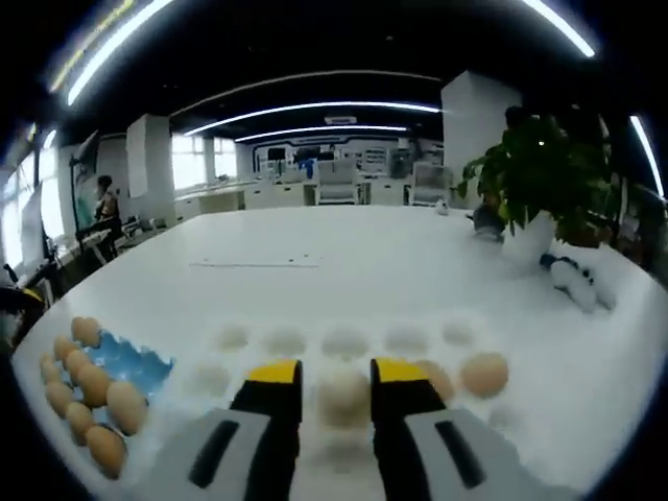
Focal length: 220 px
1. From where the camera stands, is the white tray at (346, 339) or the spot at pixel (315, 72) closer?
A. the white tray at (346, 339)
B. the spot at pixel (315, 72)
A
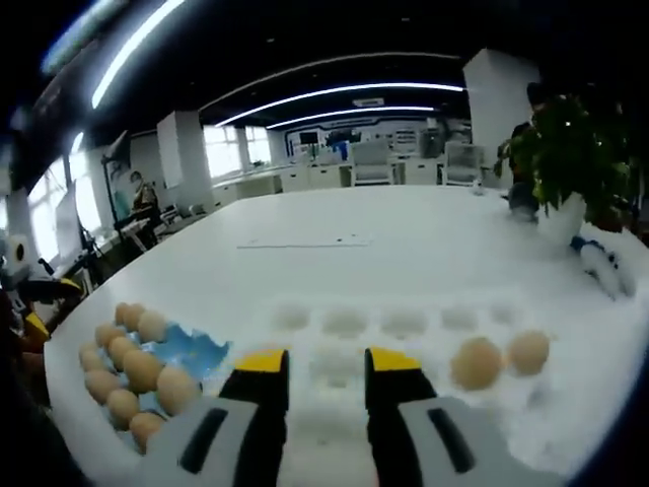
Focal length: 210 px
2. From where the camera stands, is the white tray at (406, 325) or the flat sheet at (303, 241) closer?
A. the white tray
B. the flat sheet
A
